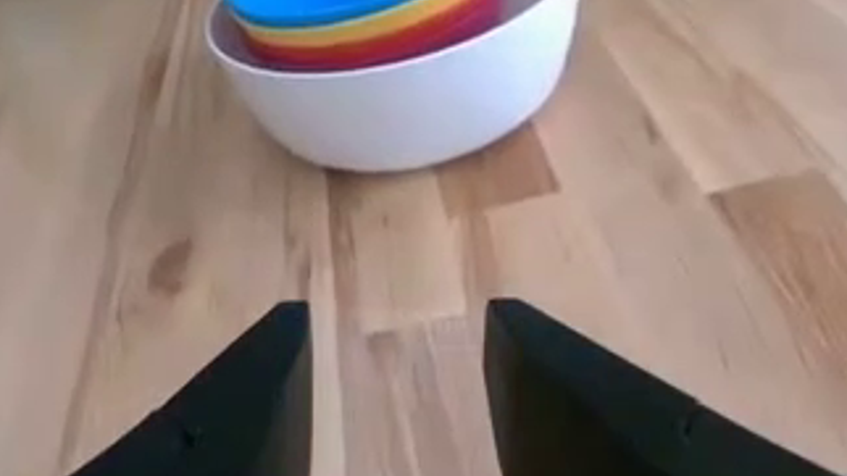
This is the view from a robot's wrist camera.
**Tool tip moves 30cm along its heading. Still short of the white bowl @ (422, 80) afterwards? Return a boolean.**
false

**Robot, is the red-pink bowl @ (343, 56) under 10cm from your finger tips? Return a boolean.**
false

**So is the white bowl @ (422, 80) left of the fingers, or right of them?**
right

